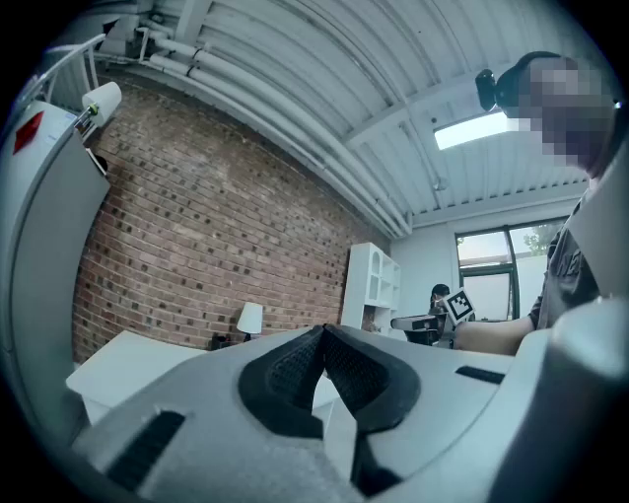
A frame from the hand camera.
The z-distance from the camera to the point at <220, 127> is 0.93 meters.
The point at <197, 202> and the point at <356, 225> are 1.76 meters apart.
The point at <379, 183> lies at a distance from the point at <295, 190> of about 1.22 meters.
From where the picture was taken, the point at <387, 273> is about 1.79 meters away.
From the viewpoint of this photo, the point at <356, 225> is 1.96 meters away.
